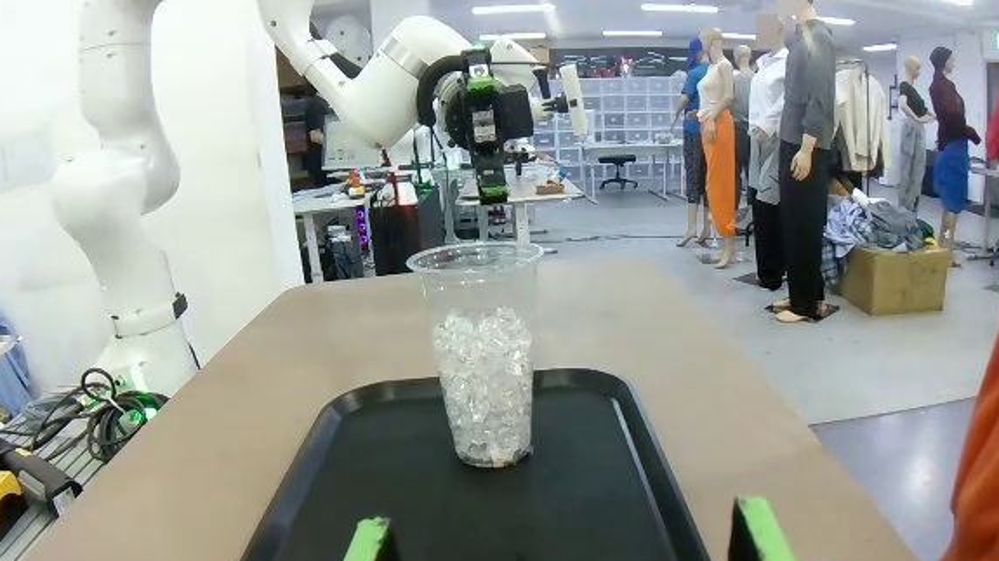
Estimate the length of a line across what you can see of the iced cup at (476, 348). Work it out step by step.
True size ≈ 15.2 cm
Endpoints: (476, 244), (476, 466)
Size in pixels = 466 − 244 = 222 px
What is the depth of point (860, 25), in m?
5.29
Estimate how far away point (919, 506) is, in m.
1.61
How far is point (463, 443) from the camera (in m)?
0.43
